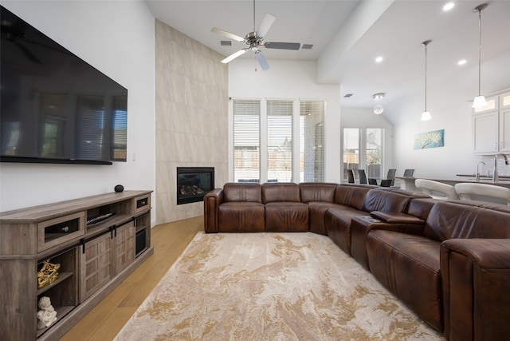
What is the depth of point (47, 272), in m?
1.340
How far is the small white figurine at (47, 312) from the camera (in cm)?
128.5
